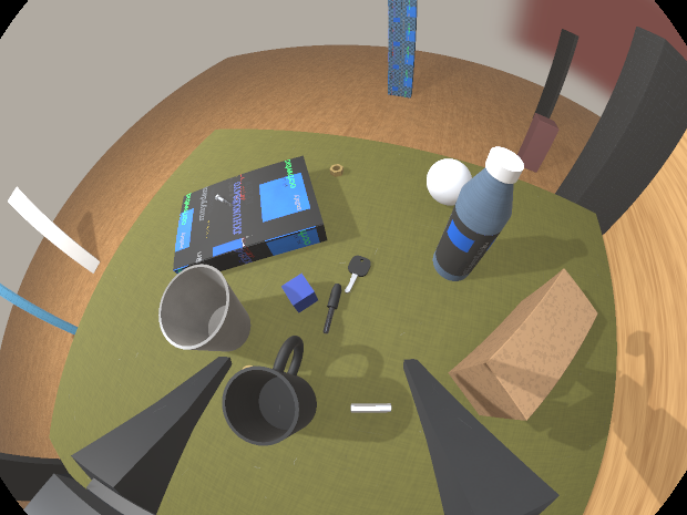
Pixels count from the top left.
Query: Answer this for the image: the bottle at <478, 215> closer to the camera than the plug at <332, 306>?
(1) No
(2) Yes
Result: 2
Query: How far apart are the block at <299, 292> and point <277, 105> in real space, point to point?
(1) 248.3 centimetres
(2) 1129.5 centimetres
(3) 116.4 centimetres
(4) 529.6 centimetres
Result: 1
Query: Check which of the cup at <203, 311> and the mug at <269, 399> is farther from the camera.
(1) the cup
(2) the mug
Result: 1
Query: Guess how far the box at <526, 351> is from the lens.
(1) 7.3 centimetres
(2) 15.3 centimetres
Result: 2
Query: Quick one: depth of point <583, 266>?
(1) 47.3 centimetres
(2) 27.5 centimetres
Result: 2
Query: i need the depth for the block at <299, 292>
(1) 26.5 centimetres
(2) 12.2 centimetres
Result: 1
